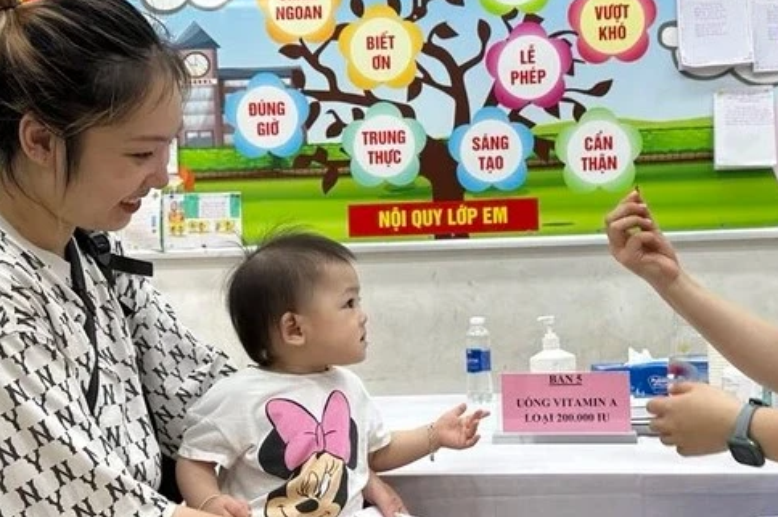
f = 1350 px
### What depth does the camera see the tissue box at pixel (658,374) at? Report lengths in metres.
Around 2.117 metres

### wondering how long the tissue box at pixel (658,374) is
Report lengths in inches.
Around 7.2 inches

